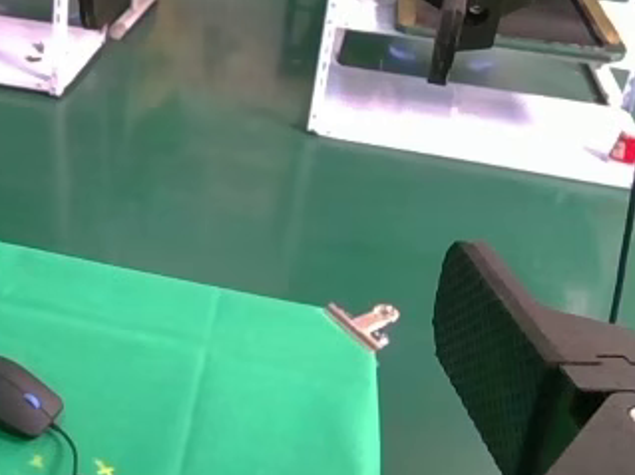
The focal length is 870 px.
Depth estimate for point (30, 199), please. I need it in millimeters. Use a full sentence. Point (30, 199) appears at a camera distance of 2135mm.
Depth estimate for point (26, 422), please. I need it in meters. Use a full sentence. In camera coordinates, point (26, 422) has a depth of 0.648m.
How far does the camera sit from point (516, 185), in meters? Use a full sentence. Along the camera's viewing axis, point (516, 185) is 2.596m out.
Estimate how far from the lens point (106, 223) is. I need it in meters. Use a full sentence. The camera sees point (106, 223) at a depth of 2.109m.
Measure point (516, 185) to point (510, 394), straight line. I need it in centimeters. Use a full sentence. Between point (516, 185) and point (510, 394), the distance is 251.0cm.
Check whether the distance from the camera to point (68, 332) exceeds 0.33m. Yes
